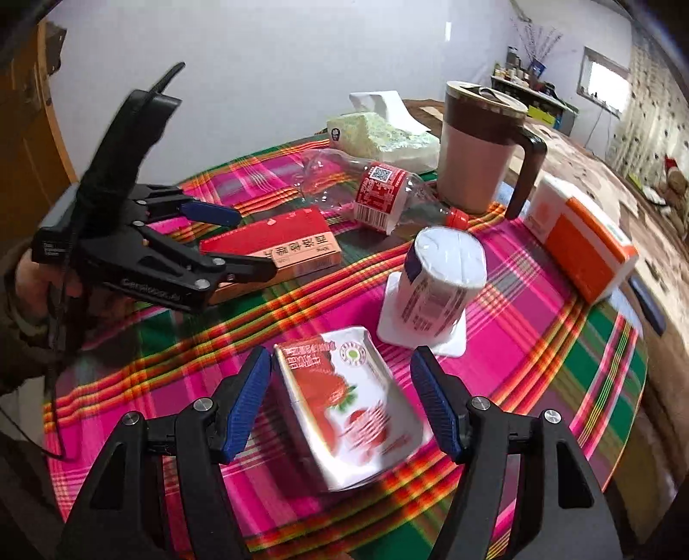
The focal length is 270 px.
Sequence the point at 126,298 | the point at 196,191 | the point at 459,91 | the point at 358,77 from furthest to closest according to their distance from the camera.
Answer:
the point at 358,77, the point at 196,191, the point at 126,298, the point at 459,91

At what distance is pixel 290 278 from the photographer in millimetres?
194

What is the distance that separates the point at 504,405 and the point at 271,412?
0.151 metres

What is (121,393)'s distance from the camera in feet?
0.454

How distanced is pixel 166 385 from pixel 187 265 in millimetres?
90

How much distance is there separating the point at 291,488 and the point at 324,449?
2.09 inches

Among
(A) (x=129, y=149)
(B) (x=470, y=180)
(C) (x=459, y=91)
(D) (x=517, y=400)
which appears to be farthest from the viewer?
(B) (x=470, y=180)

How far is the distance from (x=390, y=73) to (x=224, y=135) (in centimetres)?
97.6

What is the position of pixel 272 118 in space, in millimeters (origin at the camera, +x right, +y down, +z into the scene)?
(-310, -795, 1052)

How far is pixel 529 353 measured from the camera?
0.525ft

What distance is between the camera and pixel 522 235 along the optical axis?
0.785ft

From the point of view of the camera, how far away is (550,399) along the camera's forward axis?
13.4 centimetres

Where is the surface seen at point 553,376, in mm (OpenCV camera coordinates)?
(166, 70, 145)

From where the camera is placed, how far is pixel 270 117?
41.19 inches

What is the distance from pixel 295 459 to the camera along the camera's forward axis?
4.96 inches

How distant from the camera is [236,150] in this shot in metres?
1.081

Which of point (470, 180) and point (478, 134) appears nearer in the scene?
point (478, 134)

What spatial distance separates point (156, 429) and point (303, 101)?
1379 millimetres

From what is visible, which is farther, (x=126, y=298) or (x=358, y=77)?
(x=358, y=77)

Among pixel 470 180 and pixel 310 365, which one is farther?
pixel 470 180

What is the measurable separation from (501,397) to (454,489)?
0.226 ft

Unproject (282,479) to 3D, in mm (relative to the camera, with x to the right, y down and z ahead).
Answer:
(-31, 109, 118)

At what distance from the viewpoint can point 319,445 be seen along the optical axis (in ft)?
0.315
